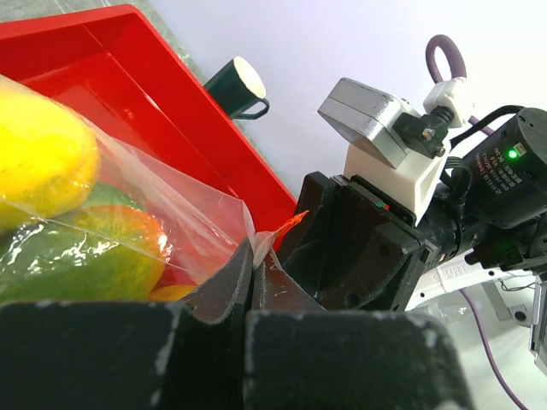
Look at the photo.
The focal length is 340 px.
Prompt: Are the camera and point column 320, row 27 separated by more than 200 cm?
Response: no

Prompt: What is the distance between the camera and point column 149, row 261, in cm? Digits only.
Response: 17.7

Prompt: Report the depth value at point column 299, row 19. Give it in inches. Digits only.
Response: 25.5

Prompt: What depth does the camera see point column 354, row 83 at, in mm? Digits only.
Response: 170

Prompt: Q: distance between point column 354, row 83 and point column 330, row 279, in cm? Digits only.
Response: 12.8

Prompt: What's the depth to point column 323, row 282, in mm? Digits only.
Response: 236

